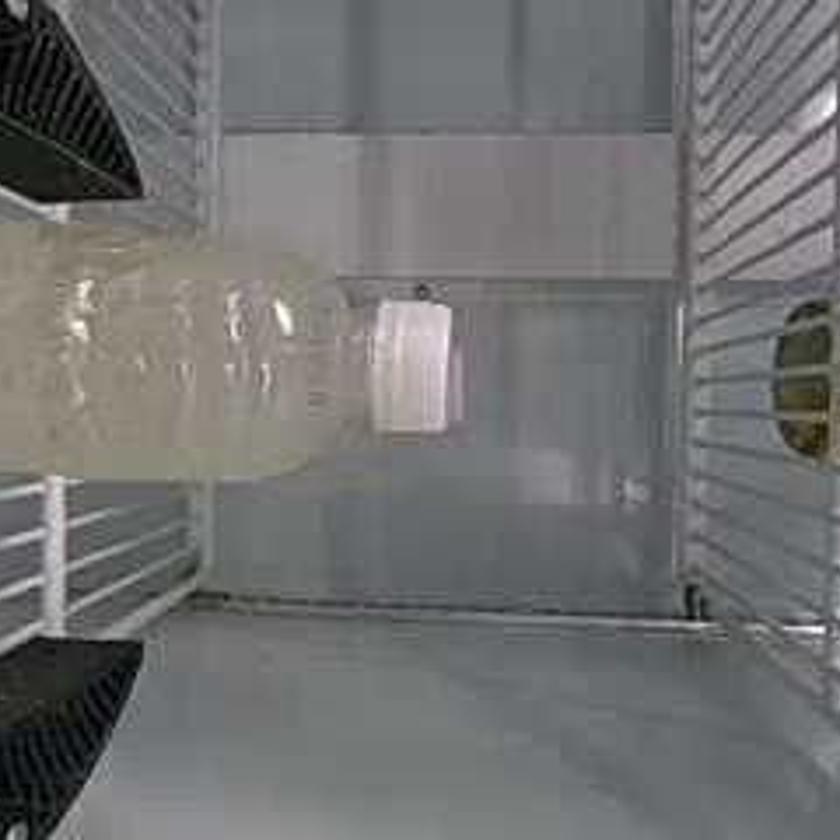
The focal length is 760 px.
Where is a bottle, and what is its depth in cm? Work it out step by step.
Location: (82, 351)
Edges: (71, 473), (86, 225)
Size in pixels = sqrt((86 - 71)**2 + (473 - 225)**2) = 248 px
Actual size ~ 5.6 cm
Depth = focal length * actual size / size in pixels = 760 * 5.6 / 248 = 17.2 cm
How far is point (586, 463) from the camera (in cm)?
45.0
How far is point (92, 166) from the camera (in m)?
0.157
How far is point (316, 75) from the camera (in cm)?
46.0
